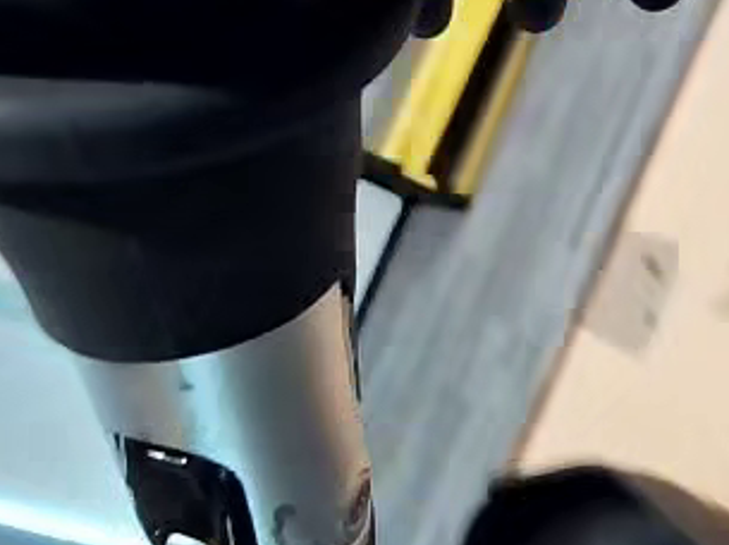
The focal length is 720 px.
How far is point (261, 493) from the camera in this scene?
73mm

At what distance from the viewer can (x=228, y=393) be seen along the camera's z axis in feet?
0.218

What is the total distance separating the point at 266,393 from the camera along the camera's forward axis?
0.222 feet

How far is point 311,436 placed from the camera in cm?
7.3

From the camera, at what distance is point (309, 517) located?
0.253ft

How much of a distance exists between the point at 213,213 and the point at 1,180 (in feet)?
0.048

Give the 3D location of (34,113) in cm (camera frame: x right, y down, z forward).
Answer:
(-2.2, -1.1, 5.1)

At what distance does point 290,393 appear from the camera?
6.9 cm

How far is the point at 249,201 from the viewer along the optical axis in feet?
0.189

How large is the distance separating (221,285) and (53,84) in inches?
0.78

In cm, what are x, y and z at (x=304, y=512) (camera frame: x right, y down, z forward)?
(-0.6, 2.3, 7.6)

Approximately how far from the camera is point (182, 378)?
6.5 cm

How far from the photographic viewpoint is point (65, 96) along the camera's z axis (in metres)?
0.050

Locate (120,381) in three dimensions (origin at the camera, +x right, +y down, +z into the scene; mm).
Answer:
(-21, 9, 66)
